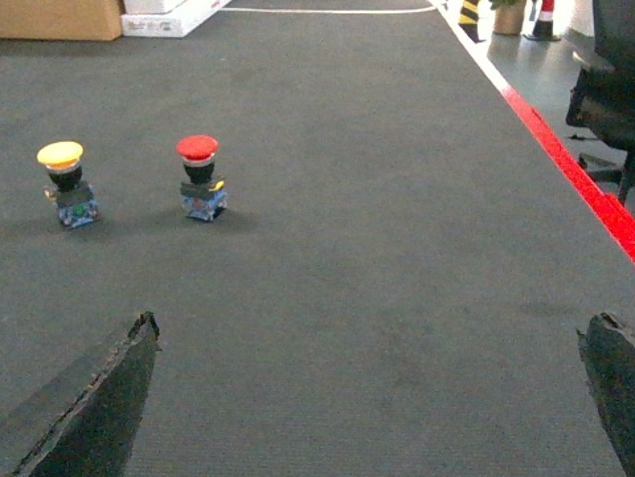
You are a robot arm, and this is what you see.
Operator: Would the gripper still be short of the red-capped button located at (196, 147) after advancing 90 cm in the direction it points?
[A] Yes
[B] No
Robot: [B] No
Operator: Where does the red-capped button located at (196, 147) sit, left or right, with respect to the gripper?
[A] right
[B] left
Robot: [B] left
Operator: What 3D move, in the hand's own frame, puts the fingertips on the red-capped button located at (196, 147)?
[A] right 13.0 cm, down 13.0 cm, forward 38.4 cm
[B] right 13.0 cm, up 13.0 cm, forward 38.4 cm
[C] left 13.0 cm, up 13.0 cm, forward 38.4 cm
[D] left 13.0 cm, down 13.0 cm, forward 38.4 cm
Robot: [D] left 13.0 cm, down 13.0 cm, forward 38.4 cm
